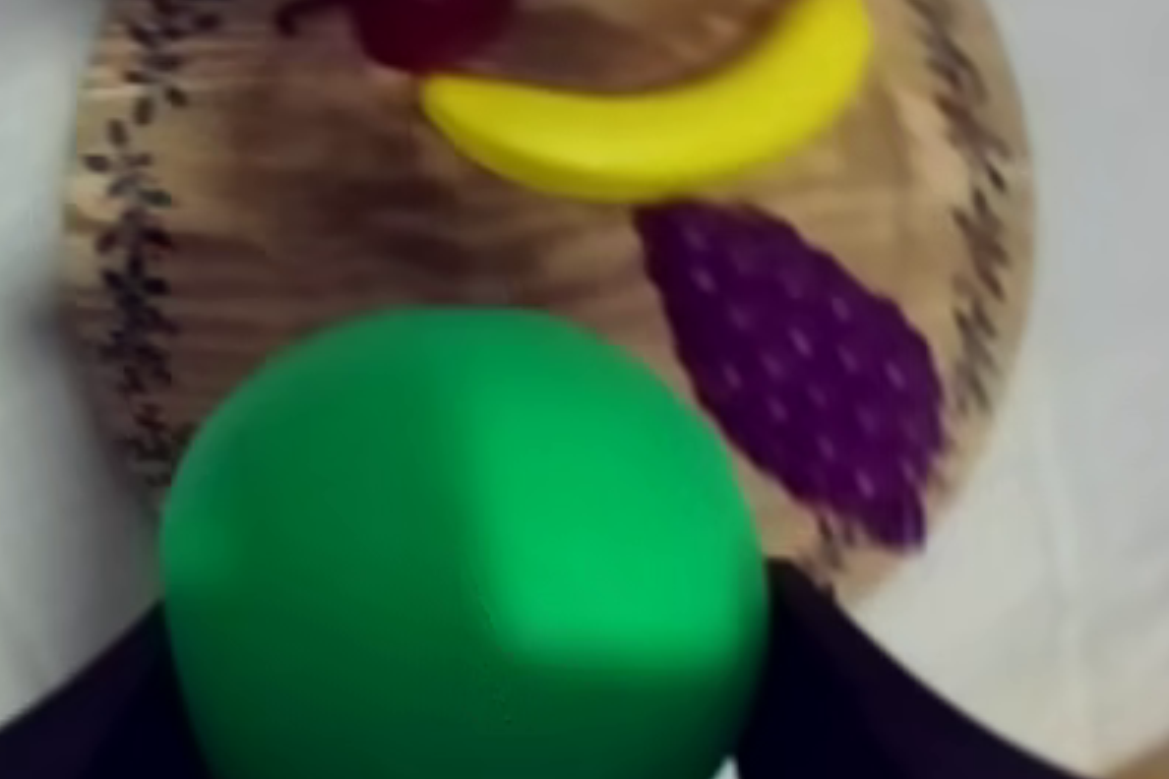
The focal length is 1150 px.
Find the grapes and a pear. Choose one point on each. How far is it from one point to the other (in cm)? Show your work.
Grapes: pixel (810, 355), depth: about 31.0 cm
Pear: pixel (453, 553), depth: about 9.5 cm
Gap in the image plane: about 8.4 cm
Depth gap = 31.0 - 9.5 = 21.5 cm
Distance = sqrt(gap in the image plane^2 + depth gap^2) = sqrt(8.4^2 + 21.5^2) = 23.1 cm
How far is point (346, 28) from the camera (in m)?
0.315
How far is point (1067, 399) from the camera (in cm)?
38.6
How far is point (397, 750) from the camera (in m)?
0.093
